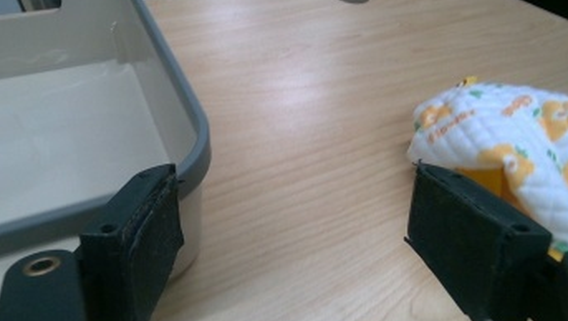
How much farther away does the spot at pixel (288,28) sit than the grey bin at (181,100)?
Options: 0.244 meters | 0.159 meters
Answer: 0.244 meters
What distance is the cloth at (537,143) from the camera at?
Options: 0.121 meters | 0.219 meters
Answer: 0.219 meters
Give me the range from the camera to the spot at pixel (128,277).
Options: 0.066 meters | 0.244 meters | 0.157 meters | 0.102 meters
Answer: 0.066 meters
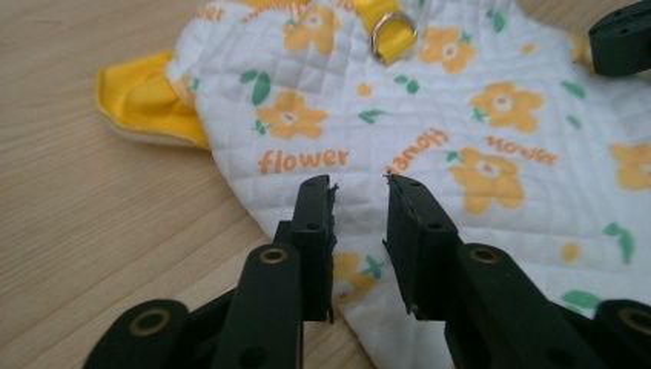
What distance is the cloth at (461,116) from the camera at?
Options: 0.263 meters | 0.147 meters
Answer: 0.147 meters
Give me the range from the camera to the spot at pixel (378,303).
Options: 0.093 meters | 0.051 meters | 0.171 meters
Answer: 0.093 meters
